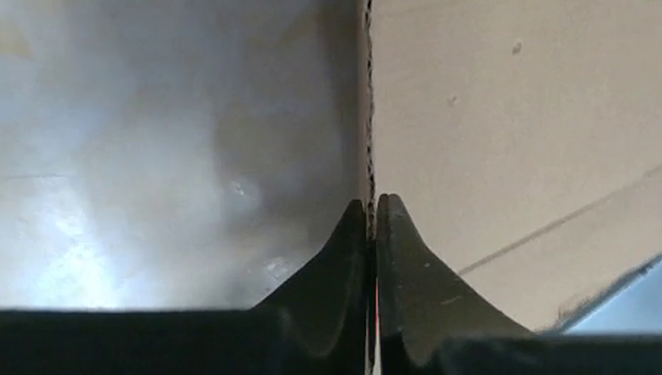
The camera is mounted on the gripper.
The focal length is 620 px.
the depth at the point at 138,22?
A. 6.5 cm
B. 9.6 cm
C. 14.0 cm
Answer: C. 14.0 cm
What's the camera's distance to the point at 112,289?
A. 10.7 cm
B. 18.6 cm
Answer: B. 18.6 cm
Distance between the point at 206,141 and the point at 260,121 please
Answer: 1.7 cm
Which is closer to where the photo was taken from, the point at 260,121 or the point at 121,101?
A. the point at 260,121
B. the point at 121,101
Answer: B. the point at 121,101
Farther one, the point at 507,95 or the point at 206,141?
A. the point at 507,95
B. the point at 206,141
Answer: A. the point at 507,95
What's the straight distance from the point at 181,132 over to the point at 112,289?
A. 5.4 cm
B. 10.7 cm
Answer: A. 5.4 cm
